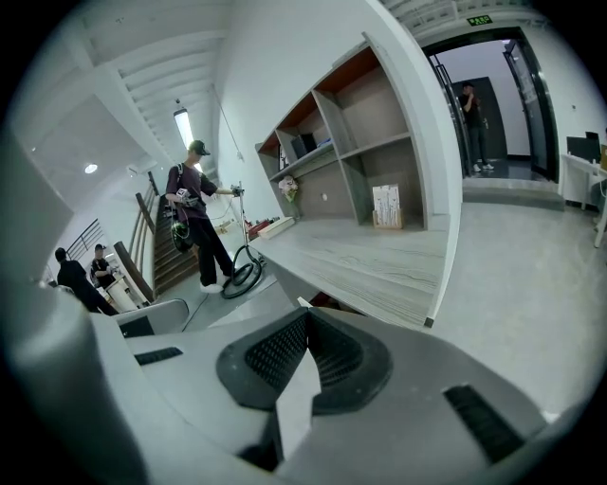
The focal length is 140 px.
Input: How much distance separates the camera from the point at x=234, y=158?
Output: About 190.2 cm.
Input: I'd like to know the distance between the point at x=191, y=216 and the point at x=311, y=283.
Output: About 150.9 cm.
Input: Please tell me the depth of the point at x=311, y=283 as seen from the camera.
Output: About 35.7 cm.
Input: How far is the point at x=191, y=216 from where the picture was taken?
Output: About 120.6 cm.
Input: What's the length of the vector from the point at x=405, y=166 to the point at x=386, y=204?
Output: About 16.2 cm.
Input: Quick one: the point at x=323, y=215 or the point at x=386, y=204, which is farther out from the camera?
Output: The point at x=323, y=215.
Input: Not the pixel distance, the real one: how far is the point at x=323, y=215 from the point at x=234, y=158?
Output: About 194.9 cm.
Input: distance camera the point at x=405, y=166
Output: About 41.5 cm.
